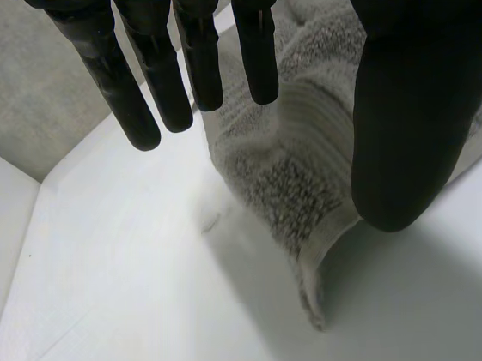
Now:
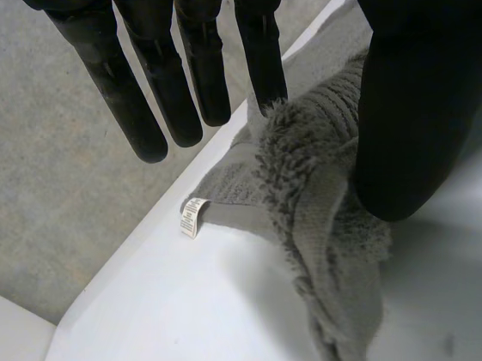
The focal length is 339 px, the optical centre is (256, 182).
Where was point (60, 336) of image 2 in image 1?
[46, 190]
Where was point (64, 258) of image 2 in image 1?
[46, 127]
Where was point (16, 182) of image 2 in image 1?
[1, 49]
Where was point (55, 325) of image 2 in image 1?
[39, 182]
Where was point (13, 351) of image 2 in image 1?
[8, 195]
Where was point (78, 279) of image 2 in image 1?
[59, 147]
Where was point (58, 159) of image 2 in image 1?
[42, 33]
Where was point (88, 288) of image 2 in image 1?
[68, 156]
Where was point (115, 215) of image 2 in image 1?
[95, 96]
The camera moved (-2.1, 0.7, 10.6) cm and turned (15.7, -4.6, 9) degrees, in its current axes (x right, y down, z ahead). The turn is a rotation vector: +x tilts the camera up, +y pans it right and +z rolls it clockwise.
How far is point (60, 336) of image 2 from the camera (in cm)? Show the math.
Same point in image 1: (46, 190)
Lens distortion: small
With the camera's turn undone = (46, 190) rotated by (-15.7, 4.6, -9) degrees = (82, 315)
Parallax in x = 82 - 60 = 22 px
Pixels from centre = 82 - 256 = -174 px
Depth = (focal length * move right - pixels from centre * move ahead) / parallax = (339 * (-2.1) - (-174) * 10.6) / 22 = (-711.9 - (-1844.4)) / 22 = 1132.5 / 22 = 51.5 cm
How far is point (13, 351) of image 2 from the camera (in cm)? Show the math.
Same point in image 1: (8, 195)
Lens distortion: small
With the camera's turn undone = (8, 195) rotated by (-15.7, 4.6, -9) degrees = (46, 326)
Parallax in x = 46 - 13 = 33 px
Pixels from centre = 46 - 256 = -210 px
Depth = (focal length * move right - pixels from centre * move ahead) / parallax = (339 * (-2.1) - (-210) * 10.6) / 33 = (-711.9 - (-2226)) / 33 = 1514.1 / 33 = 45.9 cm
